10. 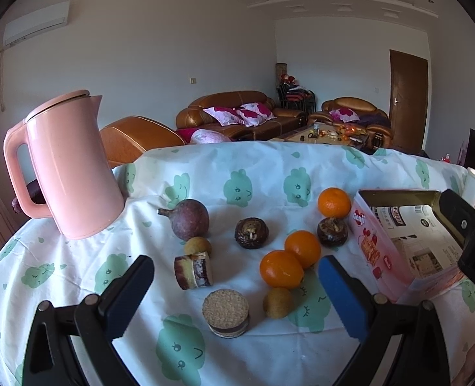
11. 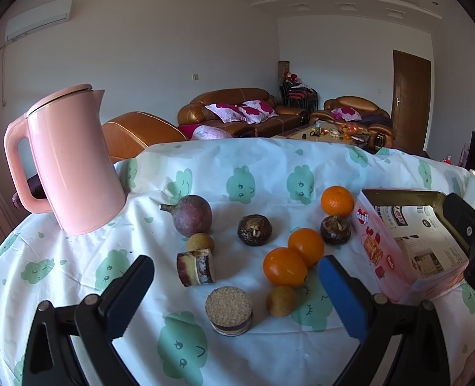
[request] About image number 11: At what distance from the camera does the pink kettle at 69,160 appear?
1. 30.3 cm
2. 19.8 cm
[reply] 2
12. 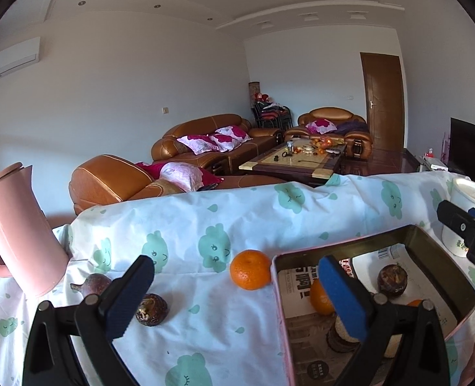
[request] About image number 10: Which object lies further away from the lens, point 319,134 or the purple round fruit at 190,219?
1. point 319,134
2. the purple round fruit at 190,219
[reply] 1
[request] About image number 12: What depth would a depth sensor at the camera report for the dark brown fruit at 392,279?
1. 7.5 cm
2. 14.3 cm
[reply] 2
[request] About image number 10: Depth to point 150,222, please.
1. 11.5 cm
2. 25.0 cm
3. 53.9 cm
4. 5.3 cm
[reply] 2
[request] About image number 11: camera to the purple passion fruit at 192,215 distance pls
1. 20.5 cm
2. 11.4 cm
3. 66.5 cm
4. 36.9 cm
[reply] 1
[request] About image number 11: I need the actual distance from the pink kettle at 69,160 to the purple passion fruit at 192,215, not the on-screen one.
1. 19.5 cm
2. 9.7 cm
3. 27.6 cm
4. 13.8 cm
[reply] 1
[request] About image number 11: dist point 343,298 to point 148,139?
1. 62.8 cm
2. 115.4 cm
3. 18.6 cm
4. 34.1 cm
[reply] 2
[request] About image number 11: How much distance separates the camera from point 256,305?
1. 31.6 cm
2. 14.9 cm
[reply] 2
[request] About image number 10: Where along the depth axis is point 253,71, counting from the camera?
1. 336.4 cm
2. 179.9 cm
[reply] 1
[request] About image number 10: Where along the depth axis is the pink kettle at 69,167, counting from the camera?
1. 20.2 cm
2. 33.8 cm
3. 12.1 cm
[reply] 1
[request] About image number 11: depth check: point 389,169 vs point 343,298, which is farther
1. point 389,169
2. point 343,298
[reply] 1
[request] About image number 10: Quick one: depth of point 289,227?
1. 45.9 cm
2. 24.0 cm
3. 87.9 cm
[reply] 2
